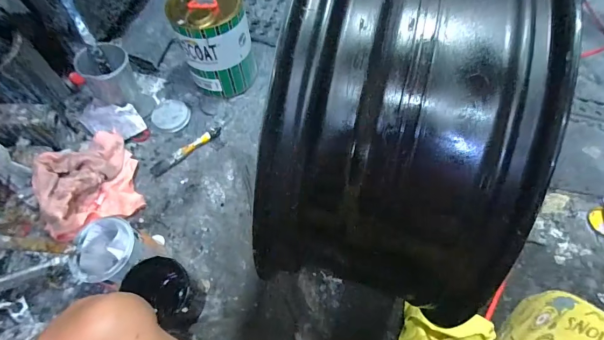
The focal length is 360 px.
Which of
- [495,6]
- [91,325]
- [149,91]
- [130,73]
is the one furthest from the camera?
[149,91]

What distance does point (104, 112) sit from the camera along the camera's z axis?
0.810 m

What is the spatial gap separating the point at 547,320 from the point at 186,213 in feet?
2.059

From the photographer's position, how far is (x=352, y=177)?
0.351m

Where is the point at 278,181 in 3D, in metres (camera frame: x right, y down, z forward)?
(-0.023, 0.011, 0.340)

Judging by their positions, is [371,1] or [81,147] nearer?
[371,1]

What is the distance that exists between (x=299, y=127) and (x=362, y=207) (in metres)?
0.106

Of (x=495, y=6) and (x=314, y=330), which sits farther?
(x=314, y=330)

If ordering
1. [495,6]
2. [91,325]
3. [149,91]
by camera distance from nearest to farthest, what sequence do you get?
[91,325] < [495,6] < [149,91]

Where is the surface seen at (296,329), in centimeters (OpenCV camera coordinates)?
(-0.9, 29.5, 65.7)

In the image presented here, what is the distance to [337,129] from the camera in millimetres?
332

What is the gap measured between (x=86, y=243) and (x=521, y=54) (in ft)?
2.153

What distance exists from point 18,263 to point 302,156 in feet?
2.400

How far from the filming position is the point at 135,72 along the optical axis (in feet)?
2.992

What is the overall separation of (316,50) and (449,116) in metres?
0.130

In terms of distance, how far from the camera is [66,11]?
2.362 ft

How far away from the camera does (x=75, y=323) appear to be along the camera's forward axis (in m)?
0.285

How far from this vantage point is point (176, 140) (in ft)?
2.777

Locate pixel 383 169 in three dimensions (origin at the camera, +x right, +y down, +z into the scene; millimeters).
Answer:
(79, 0, 343)

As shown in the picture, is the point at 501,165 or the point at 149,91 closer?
the point at 501,165

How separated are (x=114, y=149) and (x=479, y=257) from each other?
734 millimetres

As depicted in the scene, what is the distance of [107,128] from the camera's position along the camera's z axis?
2.715ft

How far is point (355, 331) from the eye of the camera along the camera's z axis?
658mm
